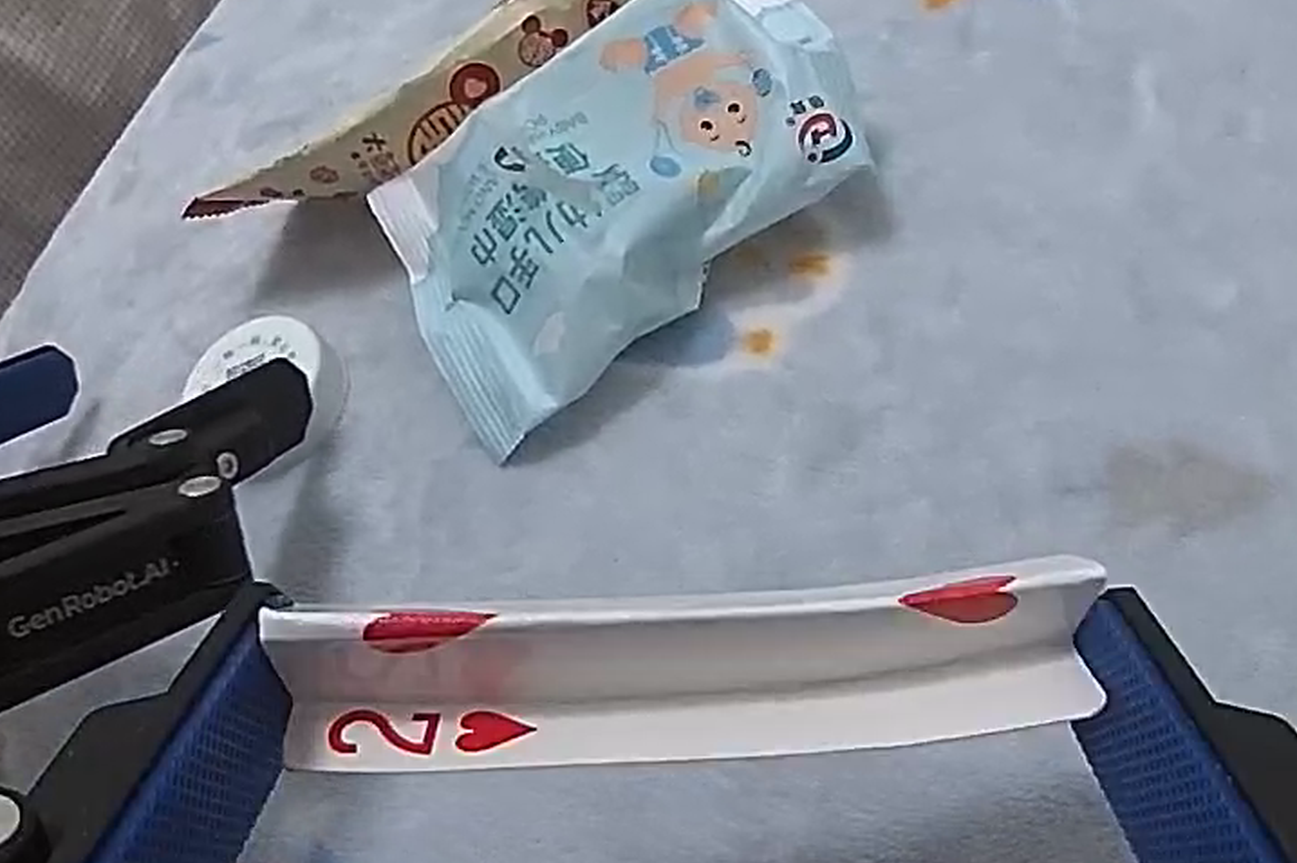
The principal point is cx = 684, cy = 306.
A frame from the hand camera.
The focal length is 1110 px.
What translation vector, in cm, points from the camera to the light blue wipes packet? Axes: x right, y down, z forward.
(-2.2, -1.7, 20.9)
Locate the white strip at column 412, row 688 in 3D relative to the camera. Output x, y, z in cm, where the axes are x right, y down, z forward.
(-2.8, 3.8, 10.4)
